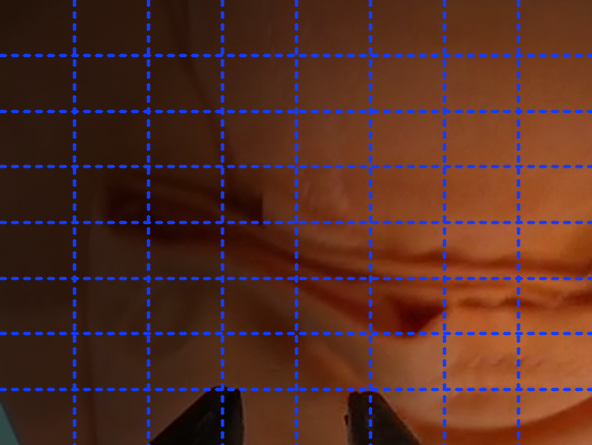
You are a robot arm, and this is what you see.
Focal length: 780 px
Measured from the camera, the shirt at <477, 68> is 128mm away.
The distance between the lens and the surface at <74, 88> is 124mm.
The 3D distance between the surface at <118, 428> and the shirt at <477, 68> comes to 103mm.
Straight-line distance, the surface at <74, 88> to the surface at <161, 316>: 46mm.
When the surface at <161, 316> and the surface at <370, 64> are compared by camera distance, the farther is the surface at <161, 316>.
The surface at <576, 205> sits 141mm from the camera.
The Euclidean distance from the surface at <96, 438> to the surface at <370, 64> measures 104mm.
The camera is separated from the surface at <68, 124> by 127mm.
